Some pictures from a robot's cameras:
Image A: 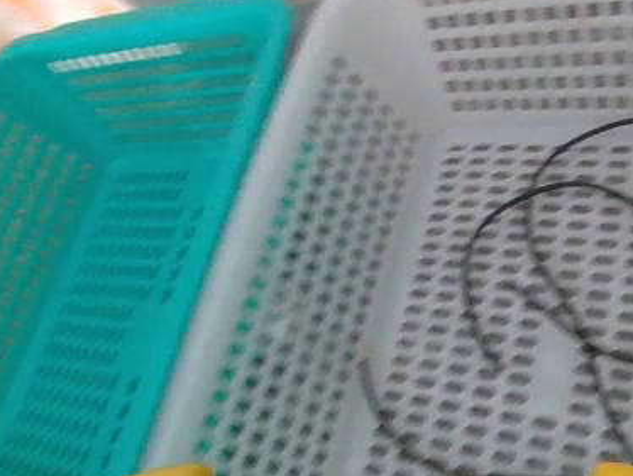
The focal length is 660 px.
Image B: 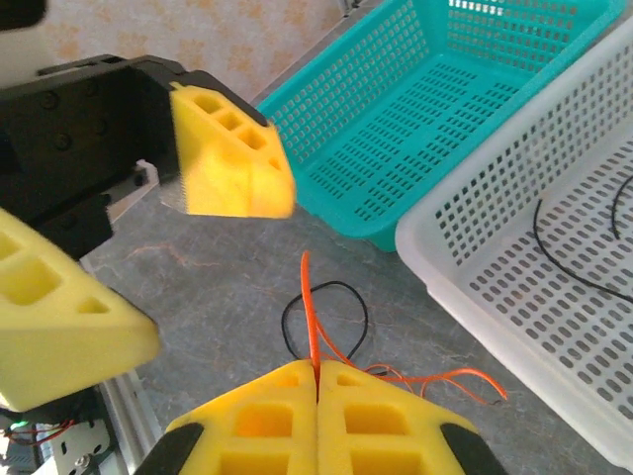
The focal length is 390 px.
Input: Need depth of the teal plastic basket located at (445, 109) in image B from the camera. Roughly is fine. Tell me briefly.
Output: 50 cm from the camera.
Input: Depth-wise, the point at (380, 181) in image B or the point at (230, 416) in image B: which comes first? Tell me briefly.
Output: That would be the point at (230, 416) in image B.
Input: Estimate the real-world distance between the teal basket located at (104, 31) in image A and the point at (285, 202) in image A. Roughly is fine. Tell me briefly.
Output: The distance is about 20 cm.
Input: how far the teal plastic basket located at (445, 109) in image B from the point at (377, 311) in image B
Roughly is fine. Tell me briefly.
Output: It comes to 28 cm.
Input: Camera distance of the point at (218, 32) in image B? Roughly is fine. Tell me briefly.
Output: Somewhere near 66 cm.
